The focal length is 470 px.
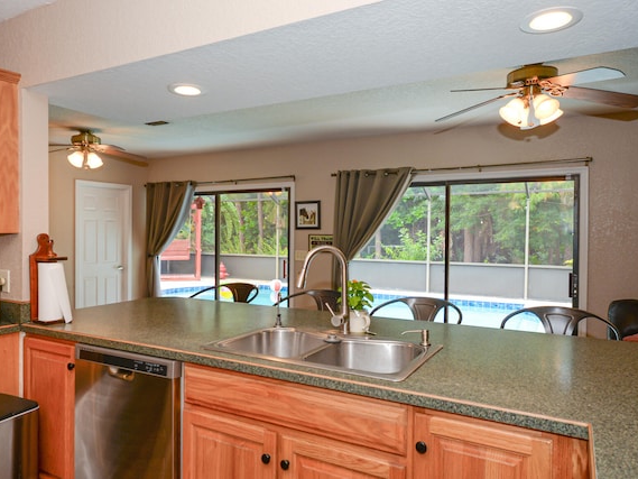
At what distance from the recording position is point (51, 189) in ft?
17.3

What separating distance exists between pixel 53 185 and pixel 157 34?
4218 mm

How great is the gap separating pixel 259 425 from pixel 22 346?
1.43 meters

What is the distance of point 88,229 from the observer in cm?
570

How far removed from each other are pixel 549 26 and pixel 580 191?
2.90 metres

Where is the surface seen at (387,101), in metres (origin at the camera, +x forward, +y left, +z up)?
(3.49, -0.51, 1.03)

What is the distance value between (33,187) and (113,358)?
103 centimetres

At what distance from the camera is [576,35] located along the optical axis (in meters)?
1.61

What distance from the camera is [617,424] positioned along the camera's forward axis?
120 centimetres

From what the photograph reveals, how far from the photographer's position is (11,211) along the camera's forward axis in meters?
2.28

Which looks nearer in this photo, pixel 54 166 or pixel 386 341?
pixel 386 341

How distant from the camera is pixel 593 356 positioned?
1865 mm

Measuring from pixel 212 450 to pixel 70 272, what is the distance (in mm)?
4495

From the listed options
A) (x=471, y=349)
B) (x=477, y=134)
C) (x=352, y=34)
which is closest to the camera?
(x=352, y=34)

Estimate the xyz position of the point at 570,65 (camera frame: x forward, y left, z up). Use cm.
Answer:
(276, -146, 101)

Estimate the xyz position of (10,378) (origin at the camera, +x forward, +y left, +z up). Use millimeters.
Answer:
(2307, 1547, -697)

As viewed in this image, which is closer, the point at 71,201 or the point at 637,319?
the point at 637,319

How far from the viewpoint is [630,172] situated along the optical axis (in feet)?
12.6

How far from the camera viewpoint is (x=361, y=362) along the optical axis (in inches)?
80.8

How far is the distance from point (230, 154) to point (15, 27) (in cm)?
348

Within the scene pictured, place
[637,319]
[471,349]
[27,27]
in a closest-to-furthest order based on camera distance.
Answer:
[471,349], [27,27], [637,319]

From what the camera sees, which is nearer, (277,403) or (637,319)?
(277,403)

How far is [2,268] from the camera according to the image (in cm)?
238
